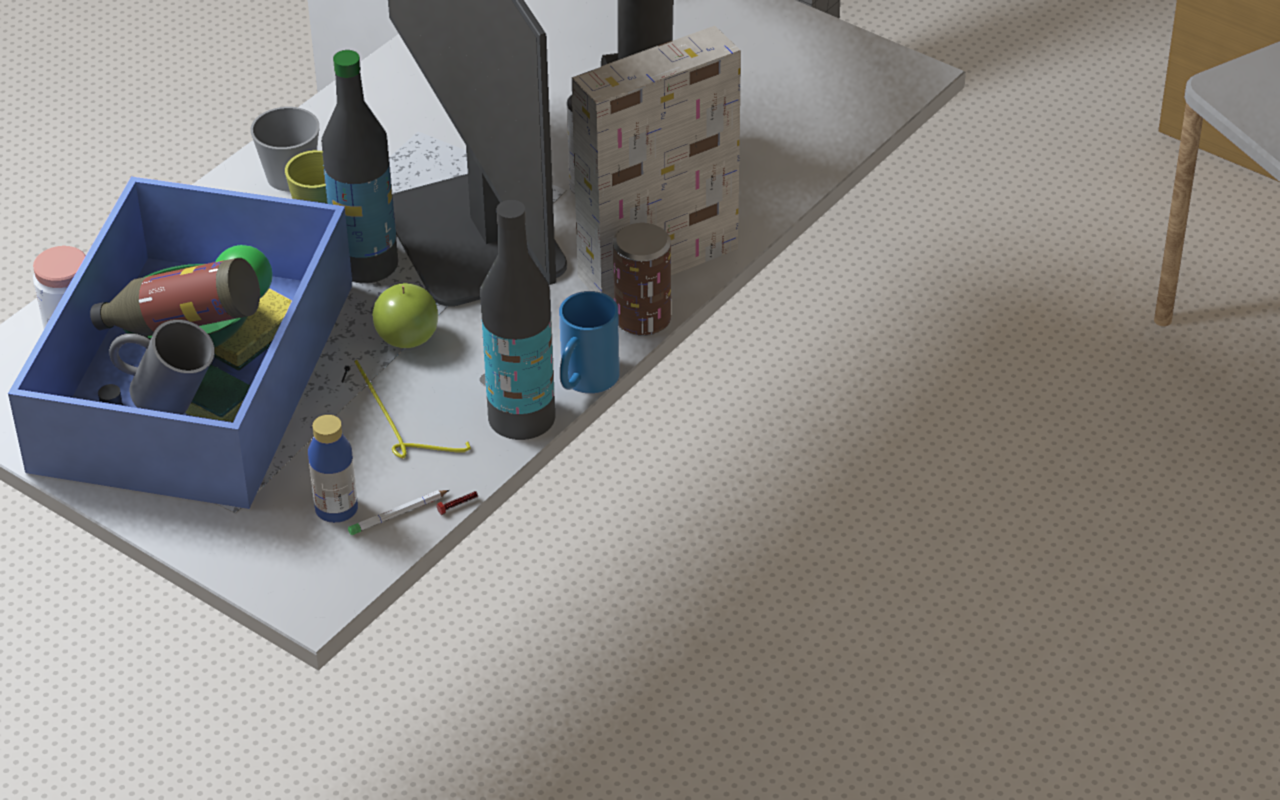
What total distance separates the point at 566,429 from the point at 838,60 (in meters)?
0.76

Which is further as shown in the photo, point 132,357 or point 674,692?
point 674,692

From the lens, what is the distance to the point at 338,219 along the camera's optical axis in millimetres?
3315

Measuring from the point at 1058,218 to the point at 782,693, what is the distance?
3.725ft

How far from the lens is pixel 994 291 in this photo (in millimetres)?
4614

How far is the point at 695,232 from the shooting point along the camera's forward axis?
3.40m

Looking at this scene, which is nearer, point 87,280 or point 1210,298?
point 87,280

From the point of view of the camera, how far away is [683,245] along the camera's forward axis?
11.156 ft

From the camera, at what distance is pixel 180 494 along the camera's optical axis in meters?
3.15

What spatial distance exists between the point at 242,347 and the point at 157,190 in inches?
8.99

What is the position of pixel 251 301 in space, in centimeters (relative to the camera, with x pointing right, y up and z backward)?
(-42.6, 10.8, -317.4)

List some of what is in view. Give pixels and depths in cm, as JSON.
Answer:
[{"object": "monitor", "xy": [498, 132], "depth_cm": 321.5}]

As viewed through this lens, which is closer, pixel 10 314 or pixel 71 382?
pixel 71 382

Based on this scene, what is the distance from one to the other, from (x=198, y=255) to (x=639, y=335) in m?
0.54

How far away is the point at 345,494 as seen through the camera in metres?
3.11

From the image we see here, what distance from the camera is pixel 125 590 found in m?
4.16

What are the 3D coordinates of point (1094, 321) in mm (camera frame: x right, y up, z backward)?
(716, 124, -4559)

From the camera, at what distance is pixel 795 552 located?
4198mm
